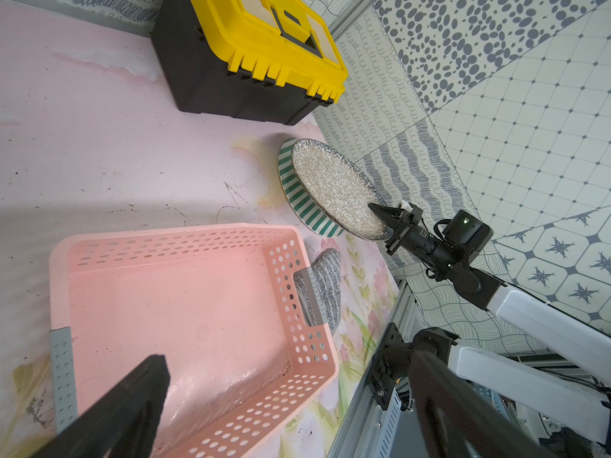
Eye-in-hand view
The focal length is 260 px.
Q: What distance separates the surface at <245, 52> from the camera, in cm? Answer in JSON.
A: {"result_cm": 34.1}
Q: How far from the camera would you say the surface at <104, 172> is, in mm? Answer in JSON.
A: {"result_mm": 298}
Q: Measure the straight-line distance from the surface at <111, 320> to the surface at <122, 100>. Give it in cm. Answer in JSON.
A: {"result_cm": 28.3}
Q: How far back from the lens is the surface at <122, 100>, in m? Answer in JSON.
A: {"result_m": 0.347}
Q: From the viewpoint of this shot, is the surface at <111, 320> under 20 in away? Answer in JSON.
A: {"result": true}
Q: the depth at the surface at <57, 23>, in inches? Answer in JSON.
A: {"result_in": 12.5}
